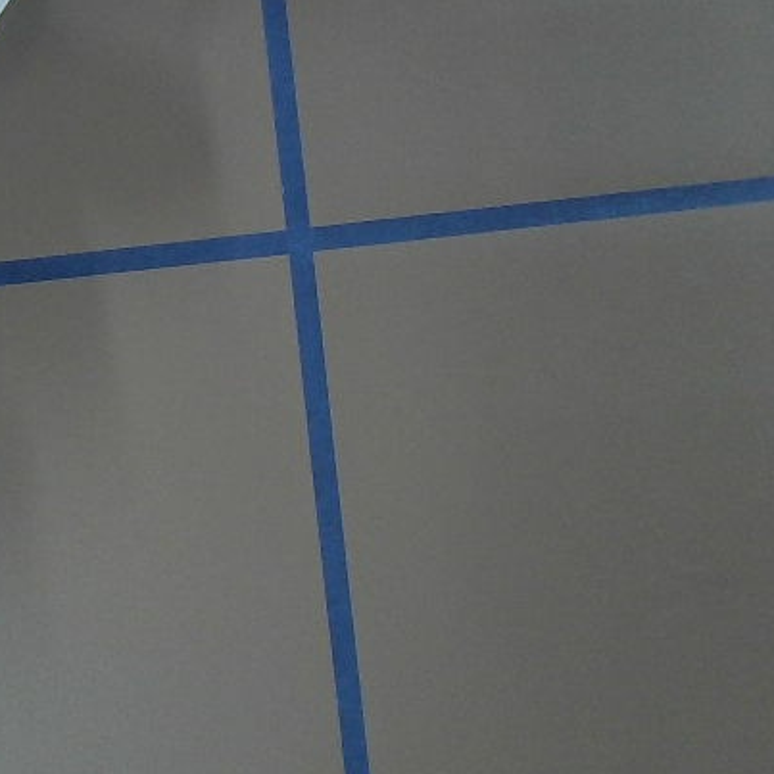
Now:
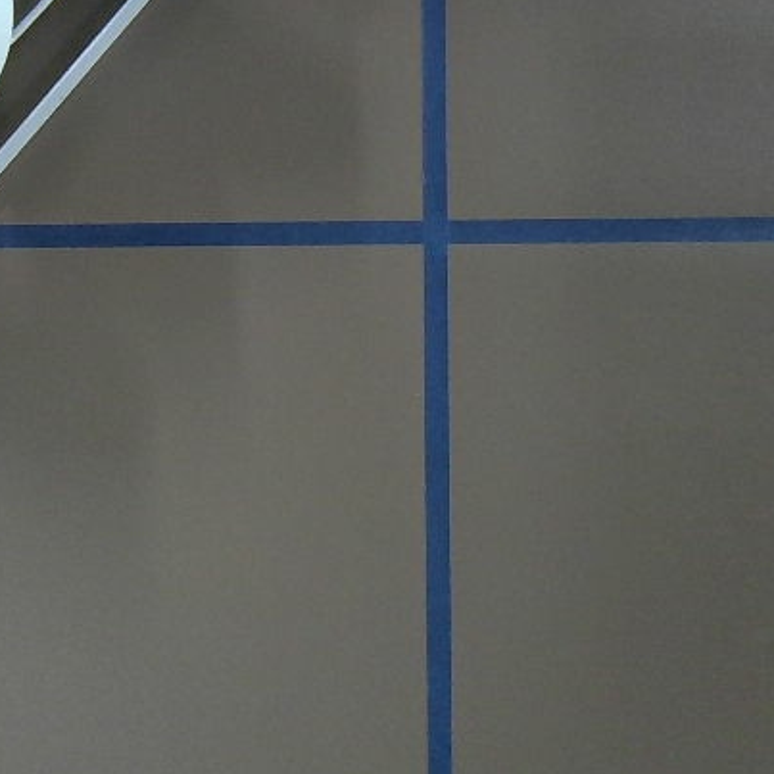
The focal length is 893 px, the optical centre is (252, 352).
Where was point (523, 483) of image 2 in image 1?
[412, 485]
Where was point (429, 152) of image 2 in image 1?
[285, 160]
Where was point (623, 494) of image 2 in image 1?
[513, 486]
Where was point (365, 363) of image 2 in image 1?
[242, 381]
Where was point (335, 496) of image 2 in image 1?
[225, 518]
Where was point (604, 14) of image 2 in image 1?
[447, 1]
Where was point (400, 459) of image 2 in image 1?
[287, 474]
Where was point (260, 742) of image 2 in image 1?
[175, 772]
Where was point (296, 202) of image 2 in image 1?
[156, 224]
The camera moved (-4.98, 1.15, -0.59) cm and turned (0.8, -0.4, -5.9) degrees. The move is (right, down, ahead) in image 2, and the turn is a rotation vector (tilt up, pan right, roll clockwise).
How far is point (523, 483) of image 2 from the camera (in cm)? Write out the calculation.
Same point in image 1: (412, 485)
Lens distortion: small
Corrected for the turn = (412, 485) rotated by (-0.8, 0.4, 5.9) degrees = (404, 514)
Disparity in x = 404 − 523 = -119 px
Pixels from centre = 404 − 252 = 152 px
Depth = (focal length × move right − pixels from centre × move ahead) / disparity = (893 × (-4.98) − 152 × (-0.59)) / (-119) = (-4447.14 − (-89.68)) / (-119) = -4357.46 / (-119) = 36.6 cm
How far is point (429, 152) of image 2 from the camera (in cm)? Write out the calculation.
Same point in image 1: (285, 160)
Lens distortion: small
Corrected for the turn = (285, 160) rotated by (-0.8, 0.4, 5.9) degrees = (310, 178)
Disparity in x = 310 − 429 = -119 px
Pixels from centre = 310 − 252 = 58 px
Depth = (focal length × move right − pixels from centre × move ahead) / disparity = (893 × (-4.98) − 58 × (-0.59)) / (-119) = (-4447.14 − (-34.22)) / (-119) = -4412.92 / (-119) = 37.1 cm
